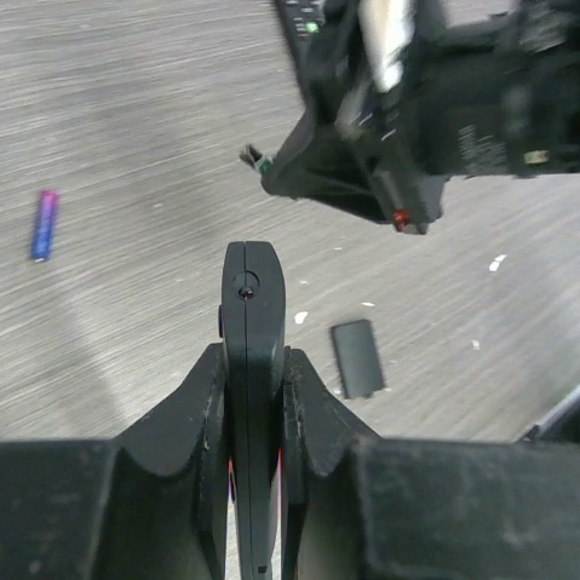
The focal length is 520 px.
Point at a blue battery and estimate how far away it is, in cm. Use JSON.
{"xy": [44, 225], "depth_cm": 31.6}
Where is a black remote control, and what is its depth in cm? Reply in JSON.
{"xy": [253, 291], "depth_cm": 11.1}
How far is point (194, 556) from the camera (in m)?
0.065
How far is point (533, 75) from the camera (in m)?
0.169
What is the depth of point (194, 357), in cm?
35.1
